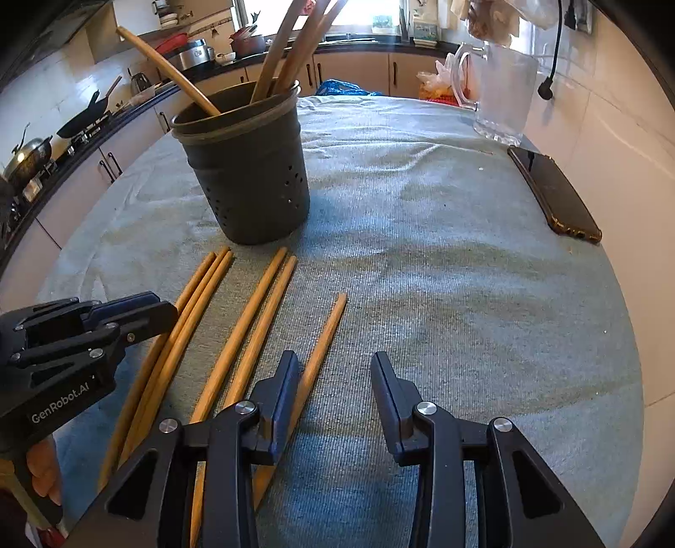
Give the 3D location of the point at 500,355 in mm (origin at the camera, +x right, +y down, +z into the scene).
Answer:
(96, 37, 122)

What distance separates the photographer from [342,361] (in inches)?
5.16

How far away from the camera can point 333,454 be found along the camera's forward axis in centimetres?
10.6

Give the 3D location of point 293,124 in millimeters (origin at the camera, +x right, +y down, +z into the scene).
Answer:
(-23, -98, 128)

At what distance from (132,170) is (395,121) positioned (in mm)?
445

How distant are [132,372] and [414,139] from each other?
353 mm

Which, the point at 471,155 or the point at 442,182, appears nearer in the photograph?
the point at 442,182

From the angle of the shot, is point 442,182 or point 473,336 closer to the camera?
point 473,336

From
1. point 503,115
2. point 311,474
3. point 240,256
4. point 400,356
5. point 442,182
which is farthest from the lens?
point 503,115

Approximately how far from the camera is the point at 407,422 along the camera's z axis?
0.239 feet

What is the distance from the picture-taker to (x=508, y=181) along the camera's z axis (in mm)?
211

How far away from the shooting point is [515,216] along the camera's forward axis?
182 millimetres

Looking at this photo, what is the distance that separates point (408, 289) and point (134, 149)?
4.300 ft

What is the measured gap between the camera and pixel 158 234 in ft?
0.667

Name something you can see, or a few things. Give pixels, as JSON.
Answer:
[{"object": "window", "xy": [367, 15]}, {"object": "white tiled wall", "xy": [611, 139]}]

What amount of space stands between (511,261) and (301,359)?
0.160 metres

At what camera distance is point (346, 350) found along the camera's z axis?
134 millimetres

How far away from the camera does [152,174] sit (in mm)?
286
